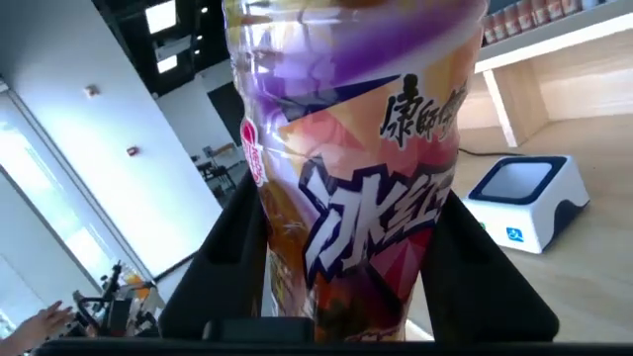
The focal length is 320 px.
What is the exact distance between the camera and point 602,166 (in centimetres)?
44.7

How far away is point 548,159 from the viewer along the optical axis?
0.387m

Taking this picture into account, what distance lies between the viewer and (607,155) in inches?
18.09

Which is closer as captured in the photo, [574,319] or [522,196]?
[574,319]

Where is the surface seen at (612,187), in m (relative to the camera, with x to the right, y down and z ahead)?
(0.383, 0.011, 0.406)

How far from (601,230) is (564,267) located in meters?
0.069

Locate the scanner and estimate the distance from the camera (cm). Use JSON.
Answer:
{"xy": [524, 203], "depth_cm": 35.3}

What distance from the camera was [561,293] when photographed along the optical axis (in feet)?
1.062

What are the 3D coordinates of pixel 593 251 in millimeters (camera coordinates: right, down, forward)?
(304, 79, 344)

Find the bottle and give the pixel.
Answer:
(347, 169)

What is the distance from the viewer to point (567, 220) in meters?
0.366

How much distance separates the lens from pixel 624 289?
0.972 ft

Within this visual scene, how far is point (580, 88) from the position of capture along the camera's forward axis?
21.83 inches

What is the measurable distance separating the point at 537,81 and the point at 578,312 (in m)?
0.474

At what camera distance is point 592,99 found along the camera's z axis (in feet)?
1.799

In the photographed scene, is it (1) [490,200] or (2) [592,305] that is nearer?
(2) [592,305]

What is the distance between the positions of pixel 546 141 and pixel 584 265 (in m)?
0.309

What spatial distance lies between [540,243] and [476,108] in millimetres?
481
